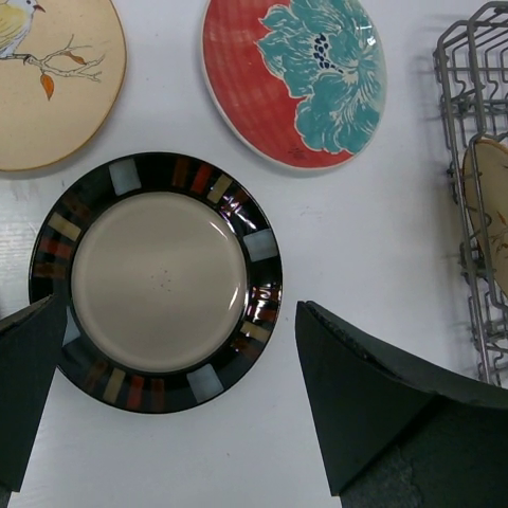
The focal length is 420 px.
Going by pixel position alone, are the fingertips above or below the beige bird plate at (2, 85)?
The fingertips appear below the beige bird plate at (2, 85) in the picture.
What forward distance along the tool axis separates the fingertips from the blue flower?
371 mm from the fingertips.
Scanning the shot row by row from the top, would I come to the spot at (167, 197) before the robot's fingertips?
Yes.
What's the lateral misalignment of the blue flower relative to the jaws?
Probably 134 mm right.
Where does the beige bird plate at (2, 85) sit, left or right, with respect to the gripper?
I'm going with left.
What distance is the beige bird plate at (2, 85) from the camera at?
Close to 336 mm.
